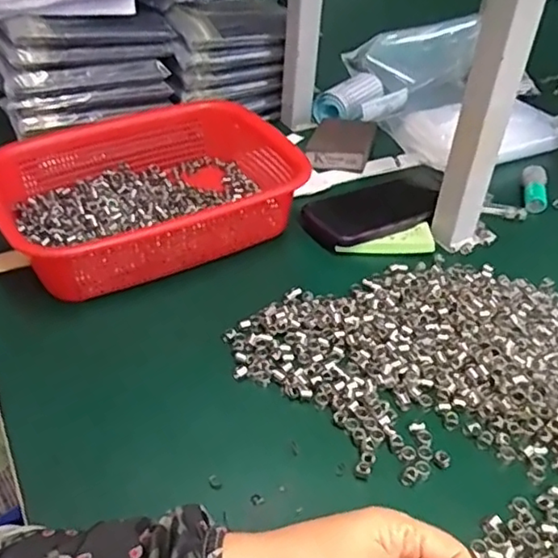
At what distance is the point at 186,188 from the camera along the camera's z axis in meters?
0.644

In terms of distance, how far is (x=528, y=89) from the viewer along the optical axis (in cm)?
93.2

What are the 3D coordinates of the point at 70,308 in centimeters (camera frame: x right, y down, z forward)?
(-19.1, 2.7, 54.0)

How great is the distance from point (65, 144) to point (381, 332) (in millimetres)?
381

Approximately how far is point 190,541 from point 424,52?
2.574 feet

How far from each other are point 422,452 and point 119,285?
0.941 ft

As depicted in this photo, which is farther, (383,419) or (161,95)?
(161,95)

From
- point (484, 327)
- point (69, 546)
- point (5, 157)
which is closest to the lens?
point (69, 546)

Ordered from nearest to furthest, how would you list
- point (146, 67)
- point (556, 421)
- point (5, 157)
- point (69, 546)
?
point (69, 546), point (556, 421), point (5, 157), point (146, 67)

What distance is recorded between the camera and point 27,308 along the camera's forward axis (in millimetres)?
541

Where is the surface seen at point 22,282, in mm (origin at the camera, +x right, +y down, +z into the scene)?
(-245, 3, 558)

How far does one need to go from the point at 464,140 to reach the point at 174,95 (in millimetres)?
366

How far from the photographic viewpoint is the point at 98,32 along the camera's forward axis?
2.262 ft

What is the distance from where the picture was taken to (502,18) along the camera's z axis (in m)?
0.490

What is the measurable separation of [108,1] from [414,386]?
1.799 feet

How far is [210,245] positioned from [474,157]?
25.1 cm

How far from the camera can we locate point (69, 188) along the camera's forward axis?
2.102ft

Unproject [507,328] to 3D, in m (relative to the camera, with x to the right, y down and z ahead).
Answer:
(0.183, 0.040, 0.505)

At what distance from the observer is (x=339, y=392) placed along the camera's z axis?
1.508 feet

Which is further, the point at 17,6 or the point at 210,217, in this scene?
the point at 17,6

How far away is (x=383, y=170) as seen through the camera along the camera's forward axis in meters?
0.741

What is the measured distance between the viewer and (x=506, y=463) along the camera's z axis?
43.0cm

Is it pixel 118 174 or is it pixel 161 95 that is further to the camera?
pixel 161 95
